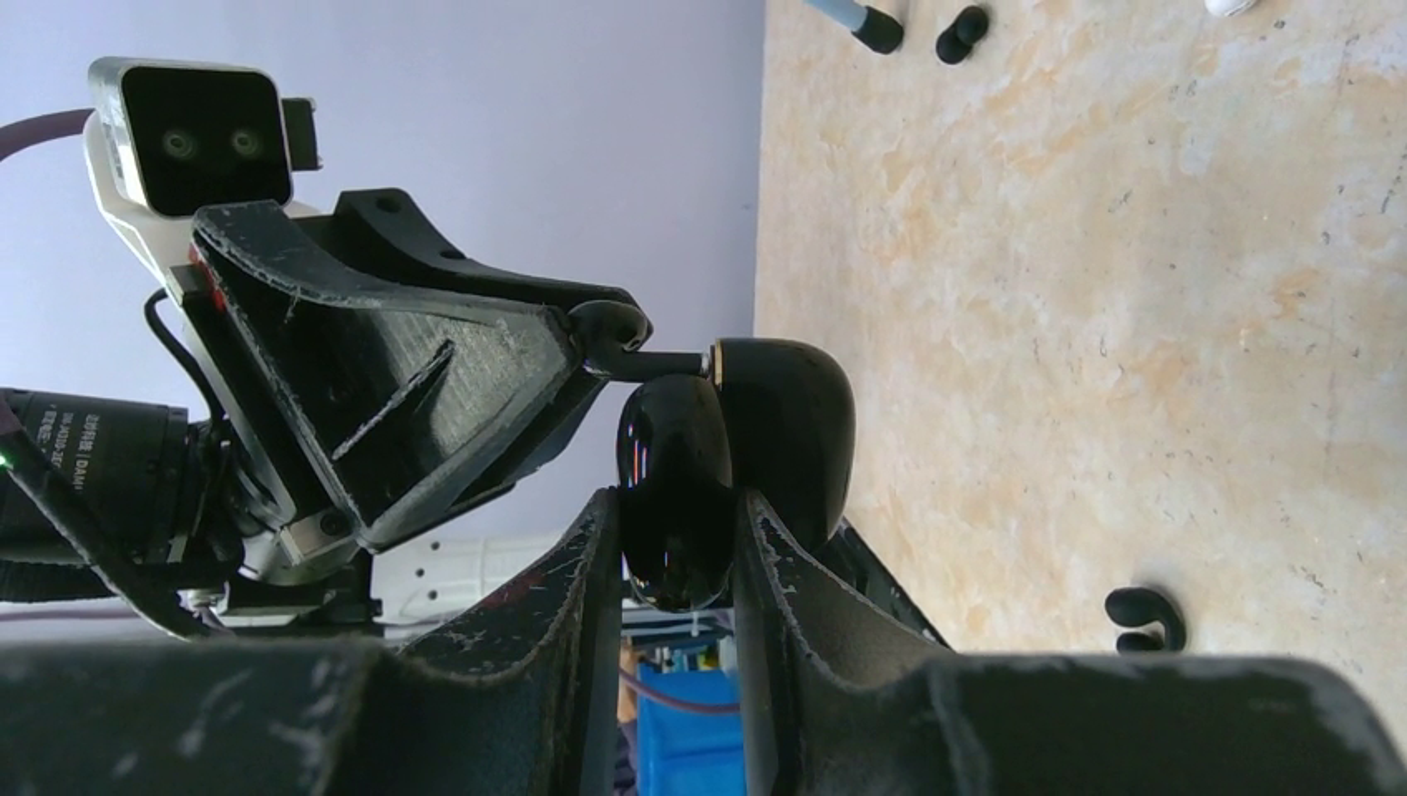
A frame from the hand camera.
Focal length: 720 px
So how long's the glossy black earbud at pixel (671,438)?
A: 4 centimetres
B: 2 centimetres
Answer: A
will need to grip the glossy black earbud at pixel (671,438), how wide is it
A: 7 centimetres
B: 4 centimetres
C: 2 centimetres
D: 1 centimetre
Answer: C
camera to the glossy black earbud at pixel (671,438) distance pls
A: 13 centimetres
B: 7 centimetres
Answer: A
